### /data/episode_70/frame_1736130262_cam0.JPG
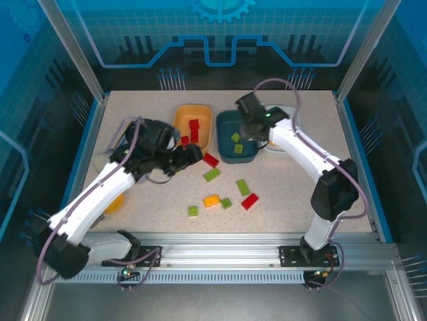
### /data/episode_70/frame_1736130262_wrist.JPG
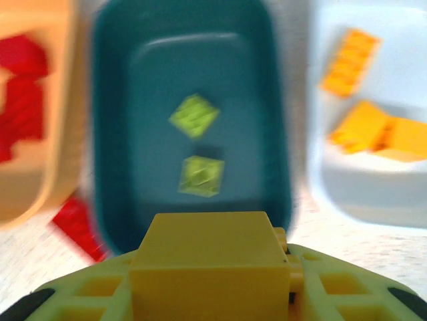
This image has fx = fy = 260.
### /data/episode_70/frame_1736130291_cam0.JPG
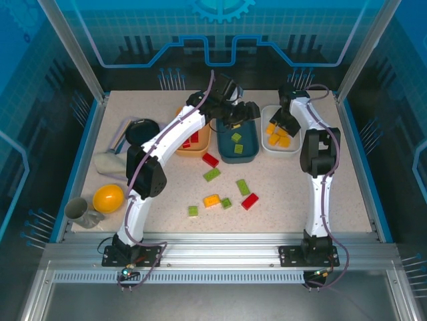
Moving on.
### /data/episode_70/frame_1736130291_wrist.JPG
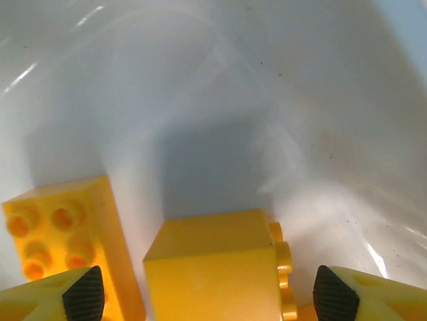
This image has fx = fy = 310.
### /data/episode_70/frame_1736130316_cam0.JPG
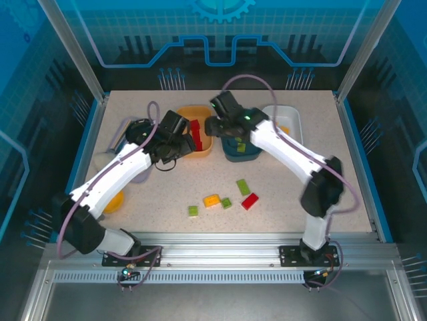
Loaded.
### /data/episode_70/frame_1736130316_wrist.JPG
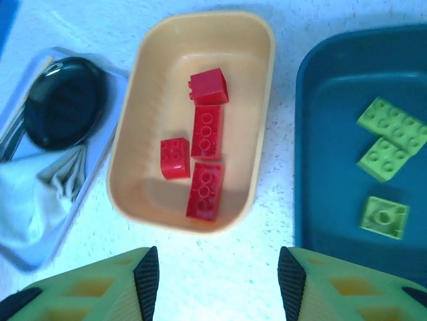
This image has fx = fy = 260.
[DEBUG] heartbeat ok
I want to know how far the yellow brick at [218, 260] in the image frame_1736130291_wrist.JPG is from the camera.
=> Close to 8.8 cm.
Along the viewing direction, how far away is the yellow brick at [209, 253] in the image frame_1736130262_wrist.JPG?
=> It's 6.5 cm away.
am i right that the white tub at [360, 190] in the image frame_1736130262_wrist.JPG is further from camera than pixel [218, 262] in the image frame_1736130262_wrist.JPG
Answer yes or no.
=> yes
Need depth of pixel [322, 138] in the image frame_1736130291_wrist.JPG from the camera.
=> It's roughly 10.7 cm from the lens.
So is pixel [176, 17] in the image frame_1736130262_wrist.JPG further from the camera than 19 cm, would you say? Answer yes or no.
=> yes
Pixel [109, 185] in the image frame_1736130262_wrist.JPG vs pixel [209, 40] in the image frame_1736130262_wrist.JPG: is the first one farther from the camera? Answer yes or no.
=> no
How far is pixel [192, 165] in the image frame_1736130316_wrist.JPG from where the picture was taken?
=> Somewhere near 32.6 cm.
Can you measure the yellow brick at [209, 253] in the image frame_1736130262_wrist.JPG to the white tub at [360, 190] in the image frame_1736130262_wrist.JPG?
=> My estimate is 24.8 cm.
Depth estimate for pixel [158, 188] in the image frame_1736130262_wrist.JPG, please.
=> About 27.1 cm from the camera.
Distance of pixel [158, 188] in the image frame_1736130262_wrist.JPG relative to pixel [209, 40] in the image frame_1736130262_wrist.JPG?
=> The distance is about 16.9 cm.
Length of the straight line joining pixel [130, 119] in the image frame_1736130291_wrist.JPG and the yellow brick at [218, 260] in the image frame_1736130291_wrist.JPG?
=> Straight line: 5.8 cm.
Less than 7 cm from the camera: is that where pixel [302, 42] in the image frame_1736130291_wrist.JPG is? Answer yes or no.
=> no
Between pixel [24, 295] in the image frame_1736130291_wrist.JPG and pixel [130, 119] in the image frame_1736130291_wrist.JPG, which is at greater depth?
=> Pixel [130, 119] in the image frame_1736130291_wrist.JPG.
